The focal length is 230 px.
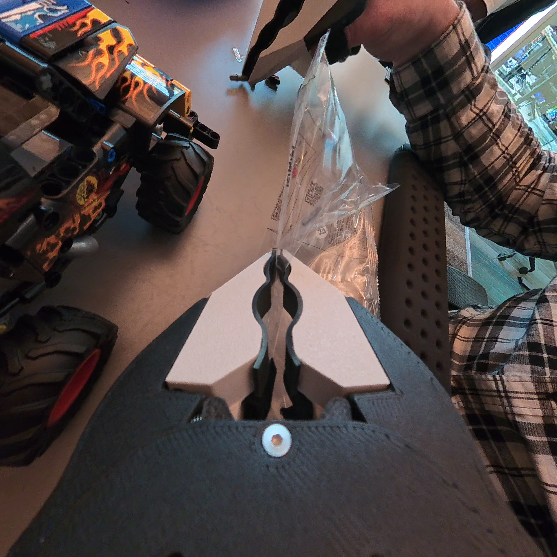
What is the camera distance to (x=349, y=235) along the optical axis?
22.1cm

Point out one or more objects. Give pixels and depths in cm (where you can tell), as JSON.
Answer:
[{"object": "brick-built monster truck", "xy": [90, 105], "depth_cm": 7.6}, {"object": "clear plastic bag", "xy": [319, 168]}]

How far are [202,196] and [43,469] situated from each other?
0.176 m

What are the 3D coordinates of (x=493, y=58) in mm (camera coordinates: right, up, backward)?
(2545, 2611, -2773)

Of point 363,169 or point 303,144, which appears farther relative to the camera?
point 363,169

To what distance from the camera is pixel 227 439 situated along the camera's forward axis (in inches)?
1.94

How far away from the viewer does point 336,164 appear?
0.141 metres

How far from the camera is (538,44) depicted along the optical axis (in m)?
2.896

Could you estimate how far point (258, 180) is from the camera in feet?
0.702

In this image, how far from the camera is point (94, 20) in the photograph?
8.6 cm

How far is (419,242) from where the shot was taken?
266mm

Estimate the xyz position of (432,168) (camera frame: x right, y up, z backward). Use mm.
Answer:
(221, 158, -336)

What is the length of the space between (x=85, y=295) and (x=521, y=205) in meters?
0.490

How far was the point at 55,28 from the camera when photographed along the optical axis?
0.078m

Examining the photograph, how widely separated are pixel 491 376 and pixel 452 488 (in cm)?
27.6

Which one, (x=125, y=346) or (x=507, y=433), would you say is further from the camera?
(x=507, y=433)

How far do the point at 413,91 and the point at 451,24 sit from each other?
5.6 cm

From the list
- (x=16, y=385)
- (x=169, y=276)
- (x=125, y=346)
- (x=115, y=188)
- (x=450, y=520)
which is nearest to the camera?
(x=450, y=520)
